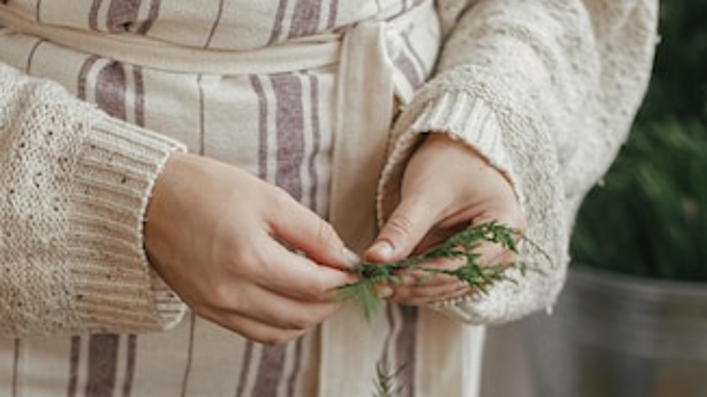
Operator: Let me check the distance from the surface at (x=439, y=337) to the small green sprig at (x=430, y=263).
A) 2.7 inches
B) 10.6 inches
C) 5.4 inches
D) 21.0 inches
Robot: C
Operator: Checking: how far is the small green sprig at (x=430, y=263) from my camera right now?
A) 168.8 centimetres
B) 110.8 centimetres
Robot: B
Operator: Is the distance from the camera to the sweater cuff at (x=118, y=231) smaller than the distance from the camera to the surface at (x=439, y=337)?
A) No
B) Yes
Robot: B
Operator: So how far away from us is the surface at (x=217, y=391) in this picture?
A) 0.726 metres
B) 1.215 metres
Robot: B
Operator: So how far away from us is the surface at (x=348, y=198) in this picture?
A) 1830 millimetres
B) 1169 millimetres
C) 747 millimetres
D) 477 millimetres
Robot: B
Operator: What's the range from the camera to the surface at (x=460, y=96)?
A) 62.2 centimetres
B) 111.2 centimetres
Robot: B
